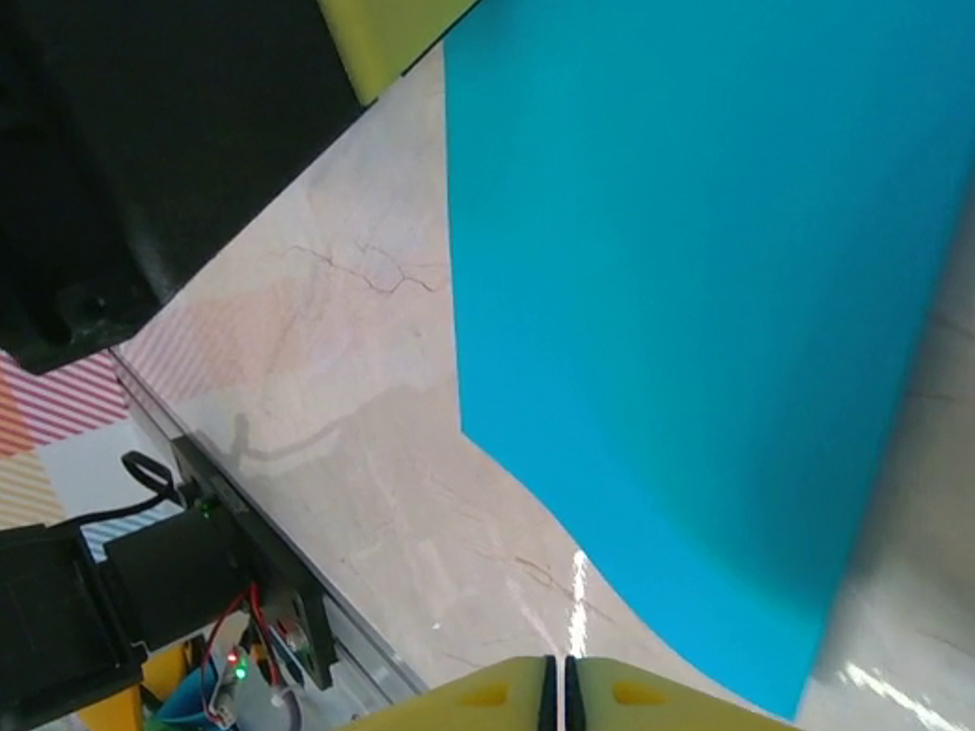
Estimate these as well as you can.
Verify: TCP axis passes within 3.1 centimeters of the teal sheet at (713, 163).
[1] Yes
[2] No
2
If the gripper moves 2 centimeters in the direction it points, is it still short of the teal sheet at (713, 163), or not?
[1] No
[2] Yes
2
